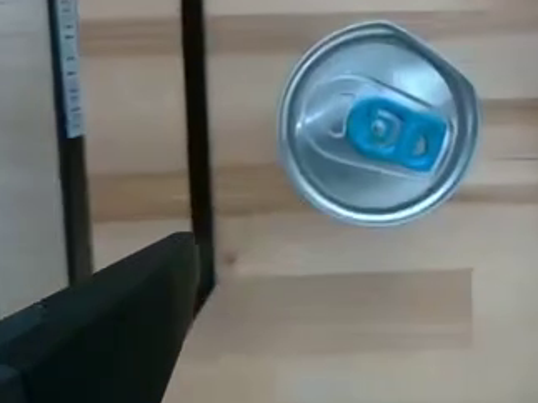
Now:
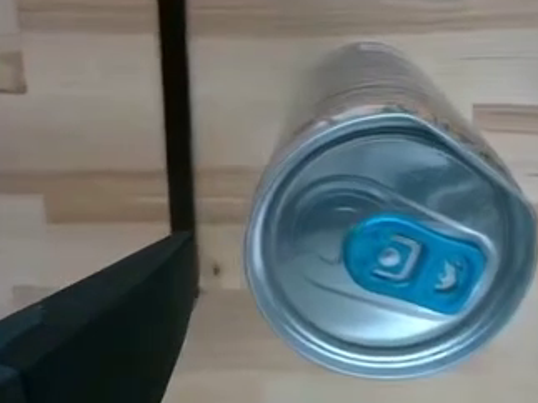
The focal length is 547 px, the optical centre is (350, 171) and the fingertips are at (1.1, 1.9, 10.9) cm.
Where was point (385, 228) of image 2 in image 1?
[375, 104]
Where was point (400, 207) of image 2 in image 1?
[384, 91]
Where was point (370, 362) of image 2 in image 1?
[371, 218]
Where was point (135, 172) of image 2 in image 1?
[164, 173]
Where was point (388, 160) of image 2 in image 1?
[375, 58]
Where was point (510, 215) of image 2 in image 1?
[459, 95]
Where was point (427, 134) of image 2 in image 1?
[399, 37]
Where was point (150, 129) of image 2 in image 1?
[176, 134]
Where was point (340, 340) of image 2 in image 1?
[348, 206]
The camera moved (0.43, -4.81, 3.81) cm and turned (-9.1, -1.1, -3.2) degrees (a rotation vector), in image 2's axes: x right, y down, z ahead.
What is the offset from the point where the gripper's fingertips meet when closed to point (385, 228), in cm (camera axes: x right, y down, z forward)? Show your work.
Match in image 1: (375, 104)
Lens distortion: small
Without the rotation = (375, 104) rotated by (9.1, 1.1, 3.2) degrees = (393, 15)
Parallax in y = 15 - 228 = -213 px
Pixels from centre = 15 - 171 = -156 px
Depth = (focal length * move down - pixels from centre * move ahead) / parallax = (547 * (-4.81) - (-156) * 3.81) / (-213) = (-2631.07 - (-594.36)) / (-213) = -2036.71 / (-213) = 9.6 cm
Right of the camera = (x - centre x) * depth / focal length = (385 - 350) * 9.6 / 547 = 0.6 cm
Down from the camera = (y - centre y) * depth / focal length = (228 - 171) * 9.6 / 547 = 1.0 cm
Offset = (right, down, depth) - fingertips = (0.6, 1.0, 9.6) - (1.1, 1.9, 10.9) = (-0.5, -0.9, -1.3) cm
Between the fingers? maybe
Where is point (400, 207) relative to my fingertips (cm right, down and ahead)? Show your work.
Match in image 1: (384, 91)
Lens distortion: small
Without the rotation = (384, 91) rotated by (9.1, 1.1, 3.2) degrees = (403, 2)
Parallax in y = 2 - 207 = -205 px
Pixels from centre = 2 - 171 = -169 px
Depth = (focal length * move down - pixels from centre * move ahead) / parallax = (547 * (-4.81) - (-169) * 3.81) / (-205) = (-2631.07 - (-643.89)) / (-205) = -1987.18 / (-205) = 9.7 cm
Right of the camera = (x - centre x) * depth / focal length = (400 - 350) * 9.7 / 547 = 0.9 cm
Down from the camera = (y - centre y) * depth / focal length = (207 - 171) * 9.7 / 547 = 0.6 cm
Offset = (right, down, depth) - fingertips = (0.9, 0.6, 9.7) - (1.1, 1.9, 10.9) = (-0.2, -1.3, -1.2) cm
Between the fingers? maybe
